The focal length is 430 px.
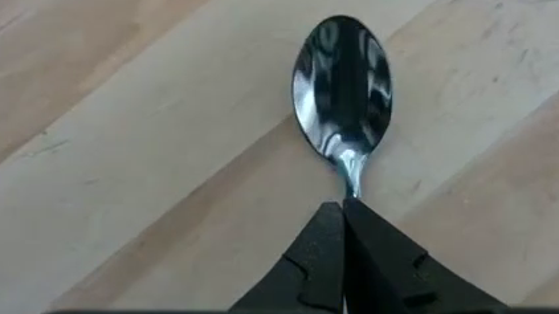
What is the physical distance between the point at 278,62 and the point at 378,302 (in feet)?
0.26

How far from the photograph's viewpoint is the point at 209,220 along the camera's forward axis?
0.13 meters

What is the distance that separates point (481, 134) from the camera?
0.410 feet

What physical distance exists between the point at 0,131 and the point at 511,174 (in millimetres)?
153

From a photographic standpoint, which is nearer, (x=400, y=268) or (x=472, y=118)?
(x=400, y=268)

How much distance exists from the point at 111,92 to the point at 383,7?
0.09 meters

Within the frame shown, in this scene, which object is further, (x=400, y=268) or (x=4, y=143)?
(x=4, y=143)

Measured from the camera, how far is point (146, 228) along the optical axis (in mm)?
129

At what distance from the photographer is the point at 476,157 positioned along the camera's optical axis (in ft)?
0.41

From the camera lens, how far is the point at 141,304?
13.0 cm

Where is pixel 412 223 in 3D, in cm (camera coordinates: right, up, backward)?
(4.0, -2.0, -12.6)

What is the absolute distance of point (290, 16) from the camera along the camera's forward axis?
0.416ft

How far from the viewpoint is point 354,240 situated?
8.4cm

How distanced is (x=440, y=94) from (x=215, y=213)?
0.248 feet

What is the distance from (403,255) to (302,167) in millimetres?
57

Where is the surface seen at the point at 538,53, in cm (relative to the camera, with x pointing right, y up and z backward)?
(7.8, 3.1, -12.4)

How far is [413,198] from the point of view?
0.413 ft

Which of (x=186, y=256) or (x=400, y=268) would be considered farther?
(x=186, y=256)

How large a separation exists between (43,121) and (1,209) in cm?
2.9

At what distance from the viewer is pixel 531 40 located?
0.12 metres

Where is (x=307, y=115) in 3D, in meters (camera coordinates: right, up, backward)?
(0.008, 0.012, -0.121)
